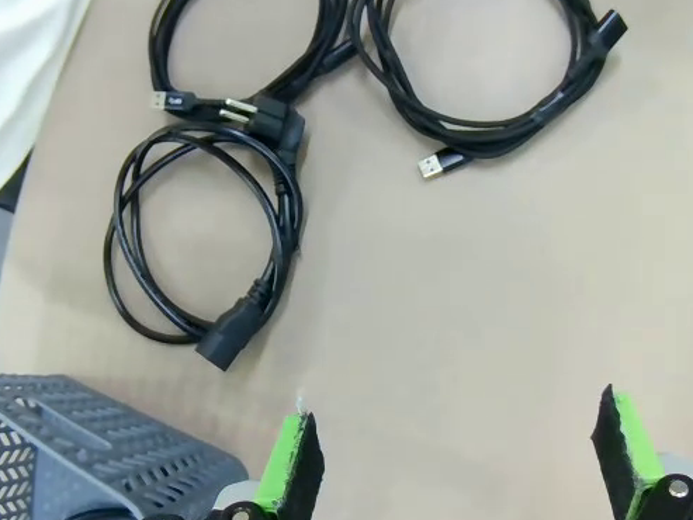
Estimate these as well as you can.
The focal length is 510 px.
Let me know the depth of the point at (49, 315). Depth: 38.3 centimeters.
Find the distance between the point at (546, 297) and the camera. The depth is 28.7 centimeters.
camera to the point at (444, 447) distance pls I'd say 29.2 centimeters.
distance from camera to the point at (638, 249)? Maybe 27.5 centimeters.
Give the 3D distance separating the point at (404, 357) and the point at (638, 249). Roughly 16.0 centimeters.
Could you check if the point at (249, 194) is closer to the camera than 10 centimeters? no
